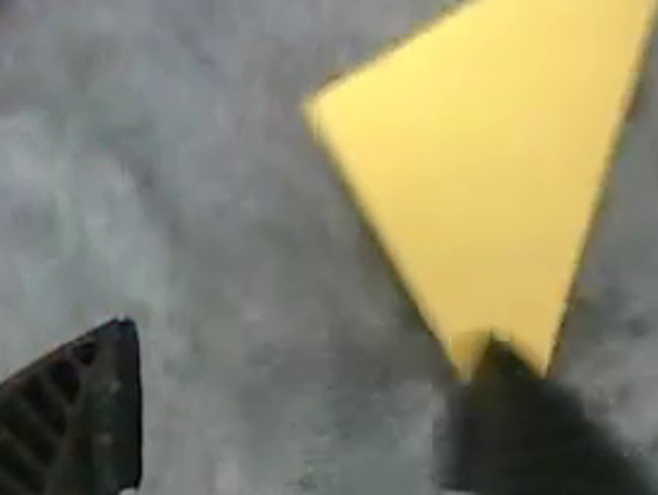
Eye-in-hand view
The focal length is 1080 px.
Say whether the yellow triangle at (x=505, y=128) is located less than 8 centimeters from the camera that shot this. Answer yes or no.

No.

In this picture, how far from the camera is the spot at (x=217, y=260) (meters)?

Around 0.176 meters.

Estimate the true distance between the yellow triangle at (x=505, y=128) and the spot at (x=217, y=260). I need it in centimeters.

They're about 5.1 centimeters apart.

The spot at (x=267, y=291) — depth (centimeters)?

Depth: 17.9 centimeters.

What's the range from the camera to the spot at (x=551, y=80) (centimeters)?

Looks like 17.8 centimeters.

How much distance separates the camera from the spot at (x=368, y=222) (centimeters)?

Depth: 18.1 centimeters.

